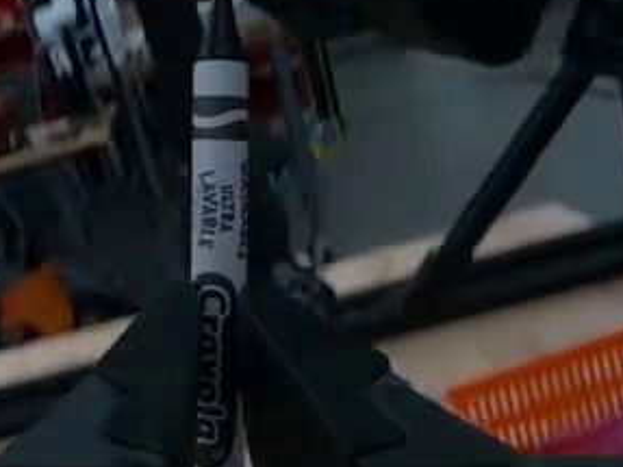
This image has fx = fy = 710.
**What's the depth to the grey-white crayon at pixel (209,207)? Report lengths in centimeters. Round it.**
10

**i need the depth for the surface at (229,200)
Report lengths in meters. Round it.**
0.11

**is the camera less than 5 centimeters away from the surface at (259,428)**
no

